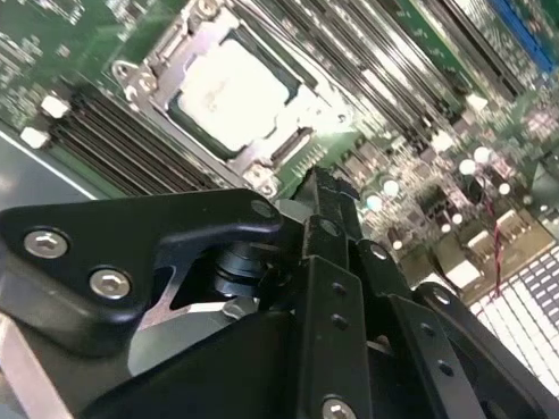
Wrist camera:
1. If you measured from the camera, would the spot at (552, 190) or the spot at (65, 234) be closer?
the spot at (65, 234)
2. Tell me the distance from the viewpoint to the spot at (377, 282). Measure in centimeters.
~10.9 cm
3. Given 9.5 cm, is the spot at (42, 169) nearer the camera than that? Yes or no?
no
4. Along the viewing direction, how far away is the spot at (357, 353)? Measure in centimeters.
~7.5 cm
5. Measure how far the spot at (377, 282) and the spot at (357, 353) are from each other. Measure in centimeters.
~3.6 cm
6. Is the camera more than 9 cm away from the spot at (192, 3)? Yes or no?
yes
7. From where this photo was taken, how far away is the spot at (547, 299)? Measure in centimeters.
~20.8 cm
